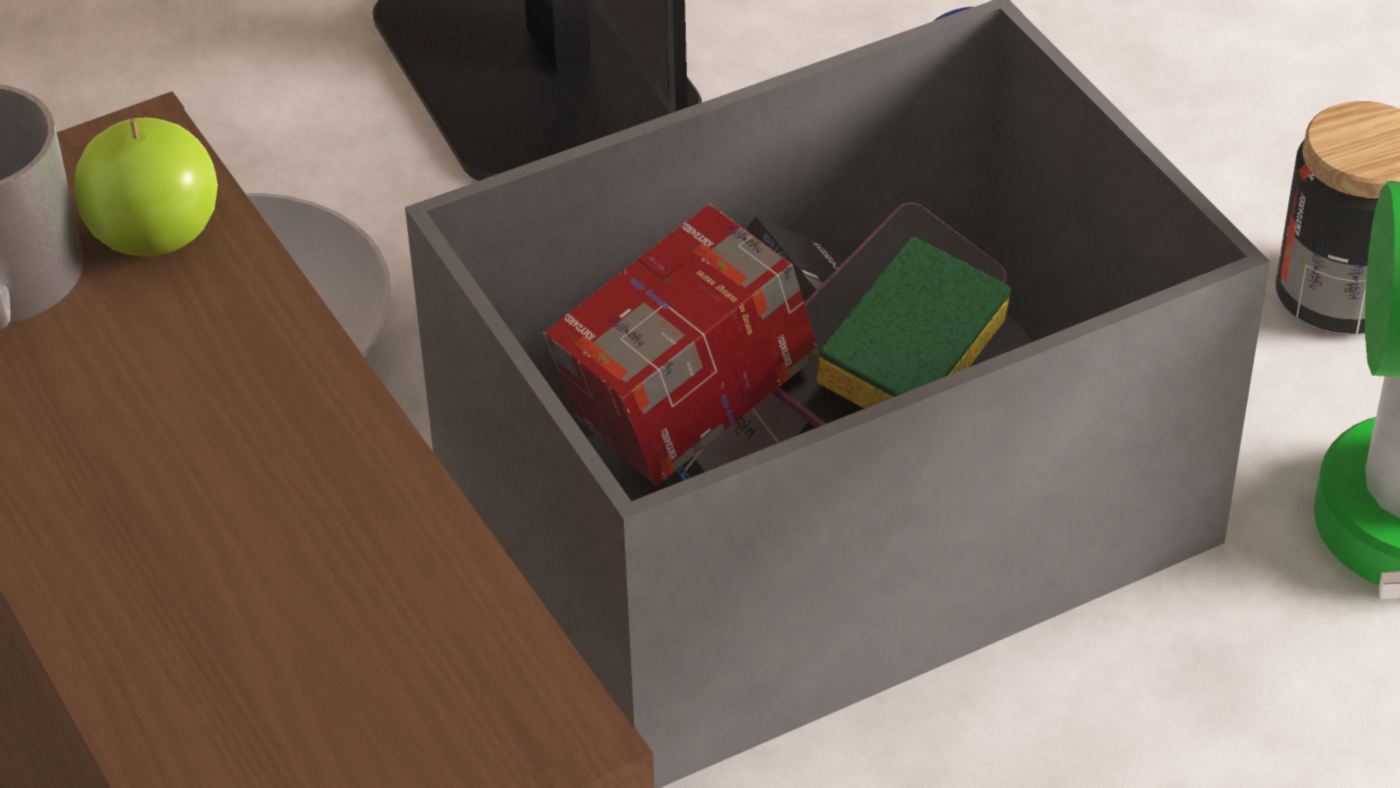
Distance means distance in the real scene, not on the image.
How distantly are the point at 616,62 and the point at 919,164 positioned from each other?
327 mm

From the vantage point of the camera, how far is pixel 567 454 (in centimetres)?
147.8

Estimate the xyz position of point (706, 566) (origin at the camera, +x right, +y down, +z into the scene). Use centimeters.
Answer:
(0.3, 8.6, 148.6)

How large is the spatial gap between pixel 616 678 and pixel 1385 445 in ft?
1.495

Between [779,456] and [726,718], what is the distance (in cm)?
18.8

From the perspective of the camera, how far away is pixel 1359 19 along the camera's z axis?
204.9 centimetres

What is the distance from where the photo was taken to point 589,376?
1521mm

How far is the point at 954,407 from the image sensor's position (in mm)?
1501

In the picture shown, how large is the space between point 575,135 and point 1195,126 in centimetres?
41.2

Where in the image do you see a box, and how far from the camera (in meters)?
(683, 343), 1.513 meters

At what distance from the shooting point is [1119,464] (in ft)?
5.266

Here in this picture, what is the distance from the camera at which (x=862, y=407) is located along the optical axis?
1591mm

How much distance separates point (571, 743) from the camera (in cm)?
119.2

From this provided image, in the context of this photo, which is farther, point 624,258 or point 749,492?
point 624,258

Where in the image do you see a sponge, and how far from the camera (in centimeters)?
(913, 326), 157.0 centimeters

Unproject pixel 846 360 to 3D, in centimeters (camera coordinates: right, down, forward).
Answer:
(7.7, -1.8, 155.5)

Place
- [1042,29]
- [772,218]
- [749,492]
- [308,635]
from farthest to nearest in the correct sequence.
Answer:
[1042,29] > [772,218] > [749,492] > [308,635]

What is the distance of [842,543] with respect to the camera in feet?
5.016

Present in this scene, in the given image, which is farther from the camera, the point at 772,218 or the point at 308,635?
the point at 772,218
